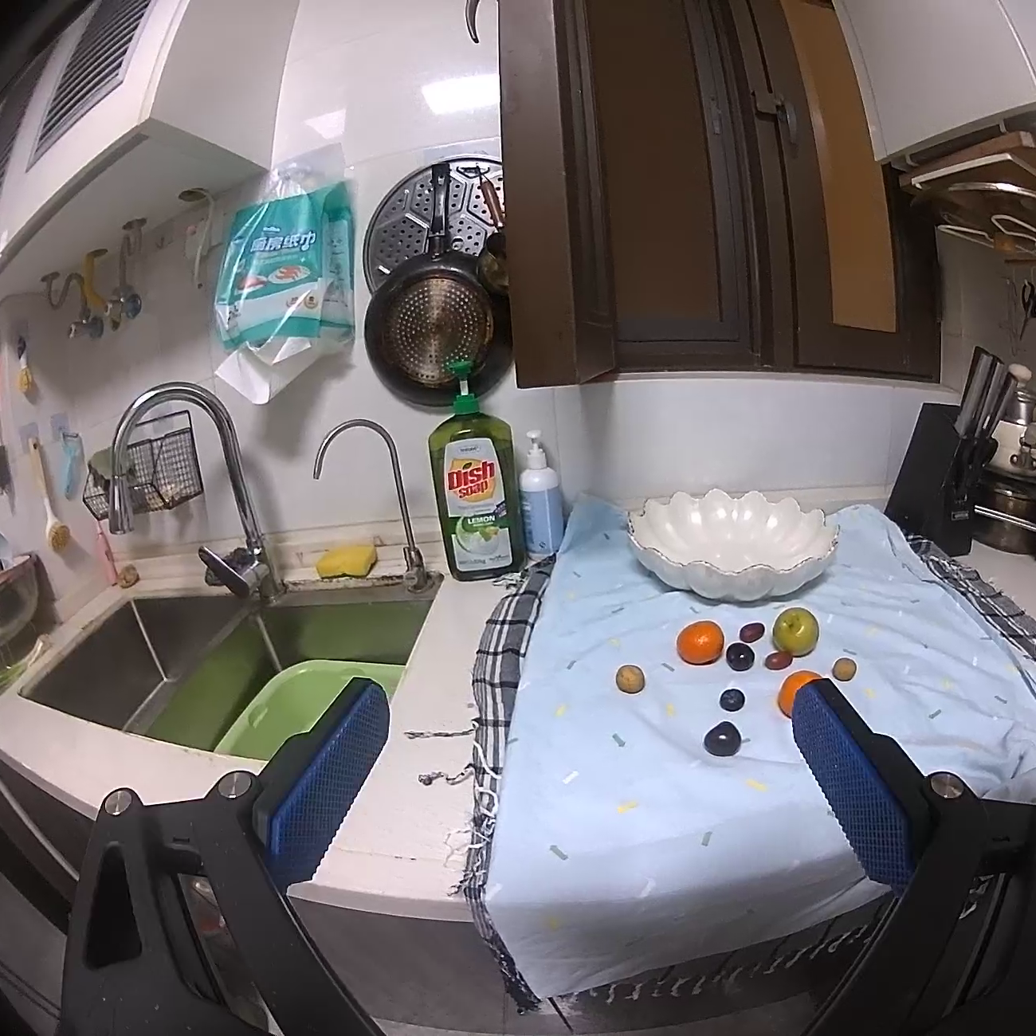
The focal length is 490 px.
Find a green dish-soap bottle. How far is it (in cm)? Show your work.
Pixel: (474, 465)
Edge pixels: (460, 362), (487, 578)
Apparent span = √((487 − 460)² + (578 − 362)²) = 218 px
Physical span ≈ 29.3 cm
Depth = focal length × physical span ÷ apparent span = 490 × 29.3 ÷ 218 = 65.9 cm
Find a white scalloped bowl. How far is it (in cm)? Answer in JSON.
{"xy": [722, 548], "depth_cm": 69.7}
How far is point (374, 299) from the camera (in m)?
0.59
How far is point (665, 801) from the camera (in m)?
0.31
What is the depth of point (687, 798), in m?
0.31
